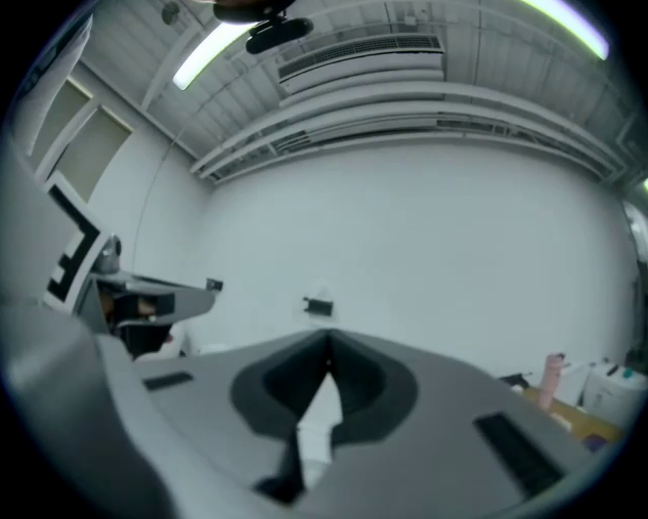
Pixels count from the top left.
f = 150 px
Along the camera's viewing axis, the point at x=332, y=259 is 103.0 centimetres out.
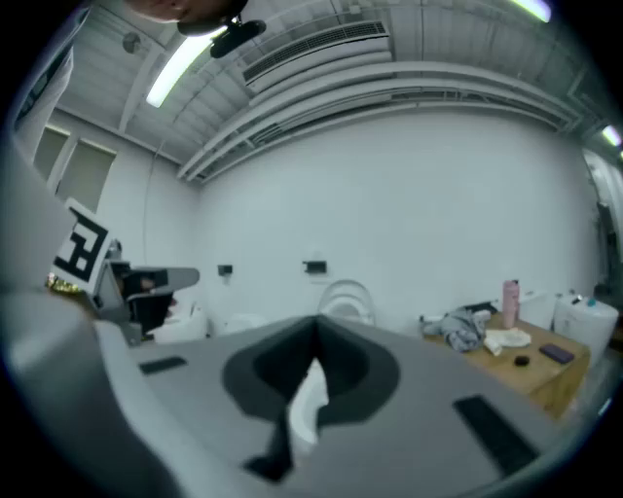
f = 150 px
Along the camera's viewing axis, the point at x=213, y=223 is 189.4 centimetres out.
